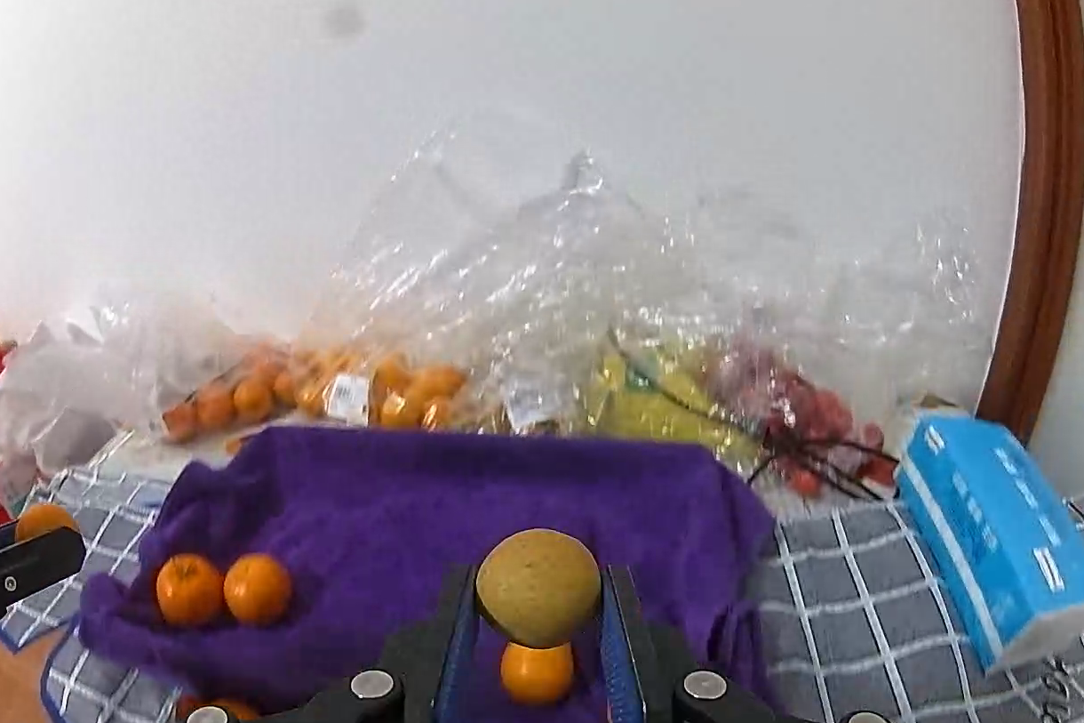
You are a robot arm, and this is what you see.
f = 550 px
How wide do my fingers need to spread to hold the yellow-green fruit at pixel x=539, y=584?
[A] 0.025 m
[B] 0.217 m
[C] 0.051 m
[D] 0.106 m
A

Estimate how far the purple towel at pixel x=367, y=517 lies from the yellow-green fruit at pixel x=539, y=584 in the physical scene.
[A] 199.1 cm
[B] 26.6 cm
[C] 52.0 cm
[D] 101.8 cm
B

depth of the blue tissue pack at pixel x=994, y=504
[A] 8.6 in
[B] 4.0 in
A

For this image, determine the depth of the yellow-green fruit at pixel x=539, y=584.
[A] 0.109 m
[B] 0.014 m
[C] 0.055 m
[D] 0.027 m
A

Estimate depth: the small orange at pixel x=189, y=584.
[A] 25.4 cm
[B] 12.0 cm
A

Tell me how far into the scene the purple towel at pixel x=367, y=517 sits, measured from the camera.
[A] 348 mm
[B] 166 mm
A

